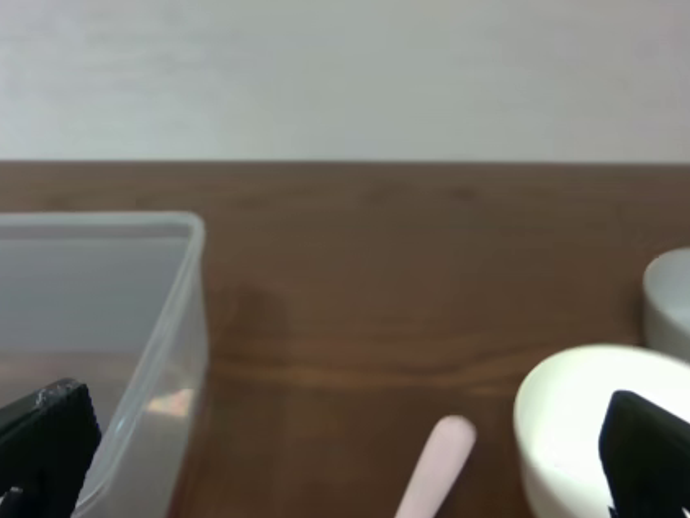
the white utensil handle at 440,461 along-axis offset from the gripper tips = 12.6 cm.
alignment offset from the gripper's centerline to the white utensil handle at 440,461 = Right by 5.0 cm, down by 14.5 cm.
